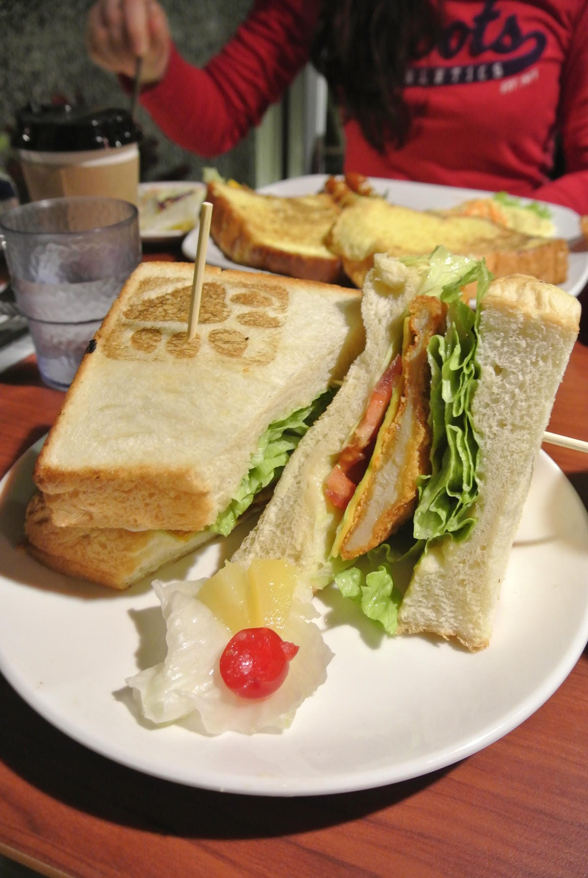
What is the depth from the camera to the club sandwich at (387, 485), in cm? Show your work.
Edges: (551, 285), (401, 633)
Physical size across the line of sight: about 13.3 cm
Size in the image = sqrt((551 - 401)^2 + (633 - 285)^2) = 379 px
Focal length: about 660 px
Distance from the camera = focal length * physical size / size in the image = 660 * 13.3 / 379 = 23.2 cm
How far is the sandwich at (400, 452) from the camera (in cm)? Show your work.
Edges: (546, 284), (399, 631)
Physical size across the line of sight: about 13.2 cm
Size in the image = sqrt((546 - 399)^2 + (631 - 284)^2) = 377 px
Distance from the camera = focal length * physical size / size in the image = 660 * 13.2 / 377 = 23.1 cm
